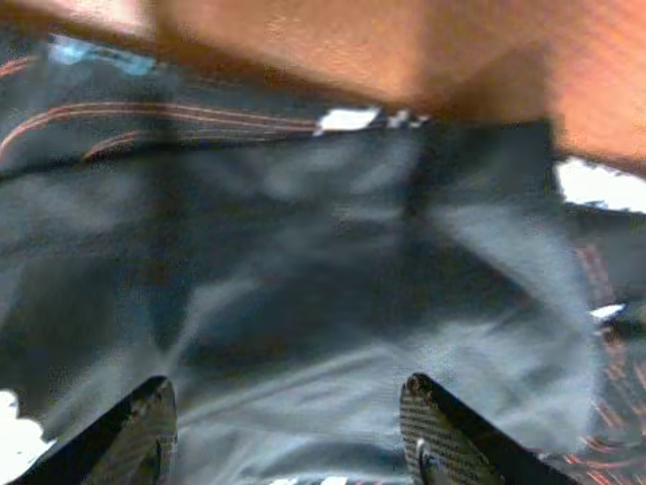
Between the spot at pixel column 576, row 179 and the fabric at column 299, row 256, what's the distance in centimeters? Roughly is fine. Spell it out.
Eight centimetres.
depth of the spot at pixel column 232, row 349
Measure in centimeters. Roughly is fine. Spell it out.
Thirteen centimetres.
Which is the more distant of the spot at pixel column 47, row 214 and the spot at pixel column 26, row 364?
The spot at pixel column 26, row 364.
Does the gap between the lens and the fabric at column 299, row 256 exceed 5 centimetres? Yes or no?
Yes.
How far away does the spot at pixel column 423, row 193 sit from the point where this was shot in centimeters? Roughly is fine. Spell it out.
Eleven centimetres.
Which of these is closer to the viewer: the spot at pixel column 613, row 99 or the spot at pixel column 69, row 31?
The spot at pixel column 69, row 31.
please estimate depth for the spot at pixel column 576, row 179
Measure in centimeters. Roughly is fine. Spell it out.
Twelve centimetres.
